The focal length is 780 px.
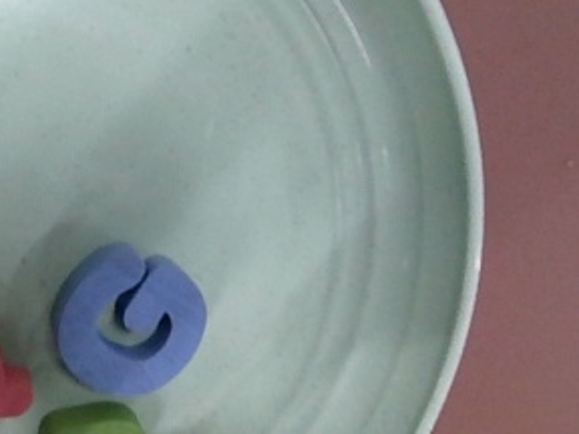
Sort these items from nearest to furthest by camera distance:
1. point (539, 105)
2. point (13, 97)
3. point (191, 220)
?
1. point (13, 97)
2. point (191, 220)
3. point (539, 105)

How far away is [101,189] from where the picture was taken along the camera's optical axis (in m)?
0.155

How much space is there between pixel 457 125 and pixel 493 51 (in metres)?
0.038

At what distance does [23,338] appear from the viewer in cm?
15.6

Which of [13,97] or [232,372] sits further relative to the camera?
[232,372]

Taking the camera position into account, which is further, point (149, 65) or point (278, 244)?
point (278, 244)

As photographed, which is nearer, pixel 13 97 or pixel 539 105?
pixel 13 97

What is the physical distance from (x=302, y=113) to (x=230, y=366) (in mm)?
59

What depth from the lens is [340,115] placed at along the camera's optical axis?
16.4 centimetres

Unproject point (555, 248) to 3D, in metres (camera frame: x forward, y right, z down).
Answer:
(0.208, 0.066, 0.008)

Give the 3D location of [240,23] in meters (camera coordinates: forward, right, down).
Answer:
(0.154, -0.010, -0.038)

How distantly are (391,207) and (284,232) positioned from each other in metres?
0.023

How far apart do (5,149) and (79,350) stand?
0.144 feet

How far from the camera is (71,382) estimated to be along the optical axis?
0.164m

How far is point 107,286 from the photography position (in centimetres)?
15.5

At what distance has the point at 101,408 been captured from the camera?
0.166m

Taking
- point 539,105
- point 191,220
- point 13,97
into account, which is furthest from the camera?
point 539,105

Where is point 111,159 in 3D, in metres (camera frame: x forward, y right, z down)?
(0.154, -0.036, -0.012)

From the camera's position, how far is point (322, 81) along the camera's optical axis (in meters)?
0.161

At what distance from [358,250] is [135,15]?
0.070 meters

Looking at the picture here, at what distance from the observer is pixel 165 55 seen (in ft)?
0.499

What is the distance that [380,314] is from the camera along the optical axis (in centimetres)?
17.6

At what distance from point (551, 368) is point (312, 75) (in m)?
0.111
